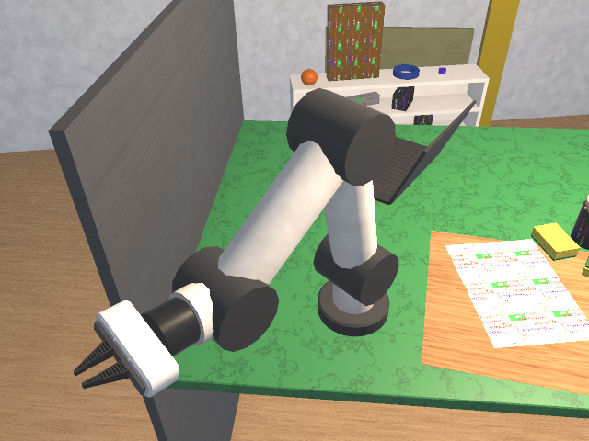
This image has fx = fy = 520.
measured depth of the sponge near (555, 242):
3.9 ft
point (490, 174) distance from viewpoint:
4.8 ft
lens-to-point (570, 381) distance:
3.0 ft
